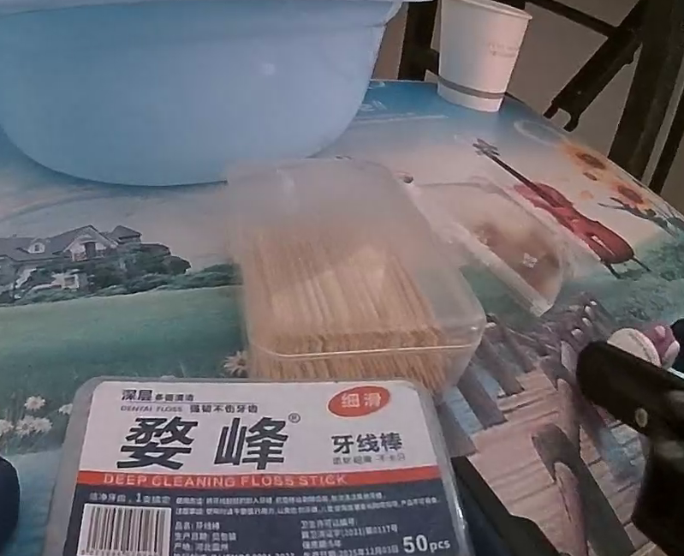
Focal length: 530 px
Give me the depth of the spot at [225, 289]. approx. 17 centimeters
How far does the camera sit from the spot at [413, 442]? approx. 10 centimeters
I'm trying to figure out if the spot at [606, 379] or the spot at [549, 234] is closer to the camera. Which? the spot at [606, 379]
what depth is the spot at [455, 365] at approx. 14 centimeters
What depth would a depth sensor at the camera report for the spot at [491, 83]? approx. 37 centimeters
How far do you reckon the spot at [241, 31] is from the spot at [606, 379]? approx. 16 centimeters
